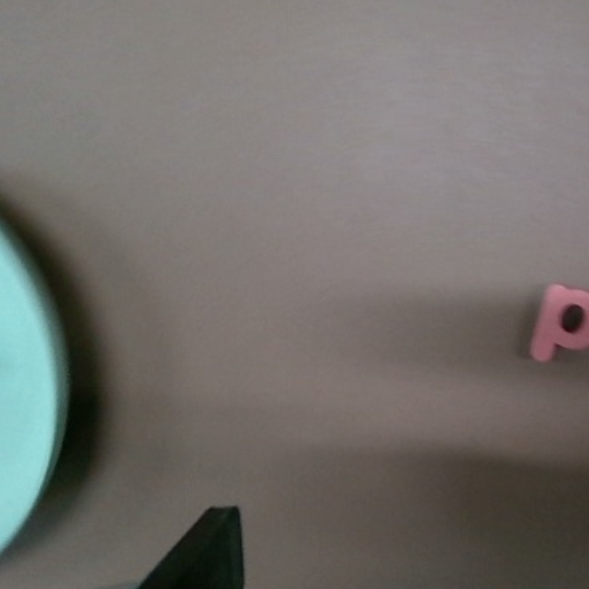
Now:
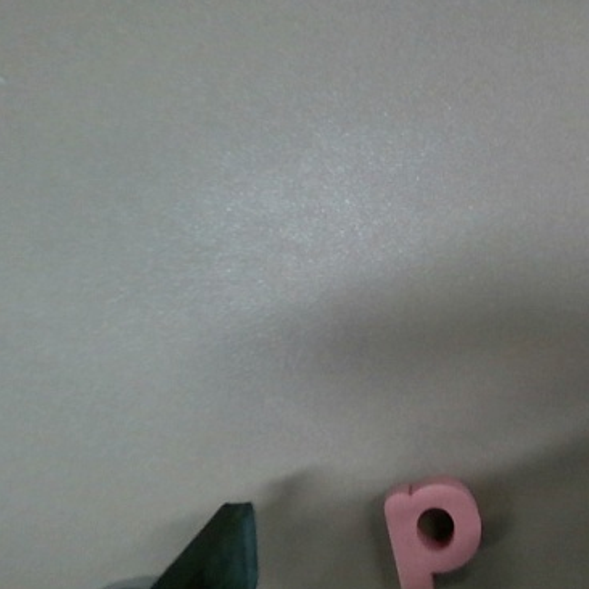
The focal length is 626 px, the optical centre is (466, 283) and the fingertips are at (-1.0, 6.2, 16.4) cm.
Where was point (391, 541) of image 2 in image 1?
[540, 311]
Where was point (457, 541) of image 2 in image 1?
[584, 332]
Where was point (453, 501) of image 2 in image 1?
out of view
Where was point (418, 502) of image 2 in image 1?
[569, 296]
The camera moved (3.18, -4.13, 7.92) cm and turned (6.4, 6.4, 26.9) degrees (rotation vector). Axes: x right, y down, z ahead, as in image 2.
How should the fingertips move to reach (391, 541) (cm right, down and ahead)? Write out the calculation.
Match in image 1: (540, 311)
Lens distortion: small
With the camera's turn undone = (540, 311) rotated by (-6.4, -6.4, -26.9) degrees = (493, 358)
Parallax in y = 358 − 541 = -183 px
Pixels from centre = 358 − 283 = 75 px
Depth = (focal length × move down − pixels from centre × move ahead) ÷ parallax = (626 × (-4.13) − 75 × 7.92) ÷ (-183) = (-2585.38 − 594) ÷ (-183) = -3179.38 ÷ (-183) = 17.4 cm
Right of the camera = (x − centre x) × depth ÷ focal length = (391 − 466) × 17.4 ÷ 626 = -2.1 cm
Down from the camera = (y − centre y) × depth ÷ focal length = (541 − 283) × 17.4 ÷ 626 = 7.2 cm
Offset = (right, down, depth) − fingertips = (-2.1, 7.2, 17.4) − (-1.0, 6.2, 16.4) = (-1.1, 1.0, 1.0) cm
Between the fingers? maybe
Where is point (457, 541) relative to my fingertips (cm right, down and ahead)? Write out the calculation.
Match in image 1: (584, 332)
Lens distortion: small
With the camera's turn undone = (584, 332) rotated by (-6.4, -6.4, -26.9) degrees = (541, 357)
Parallax in y = 357 − 541 = -184 px
Pixels from centre = 357 − 283 = 74 px
Depth = (focal length × move down − pixels from centre × move ahead) ÷ parallax = (626 × (-4.13) − 74 × 7.92) ÷ (-184) = (-2585.38 − 586.08) ÷ (-184) = -3171.46 ÷ (-184) = 17.2 cm
Right of the camera = (x − centre x) × depth ÷ focal length = (457 − 466) × 17.2 ÷ 626 = -0.2 cm
Down from the camera = (y − centre y) × depth ÷ focal length = (541 − 283) × 17.2 ÷ 626 = 7.1 cm
Offset = (right, down, depth) − fingertips = (-0.2, 7.1, 17.2) − (-1.0, 6.2, 16.4) = (0.8, 0.9, 0.8) cm
Between the fingers? maybe
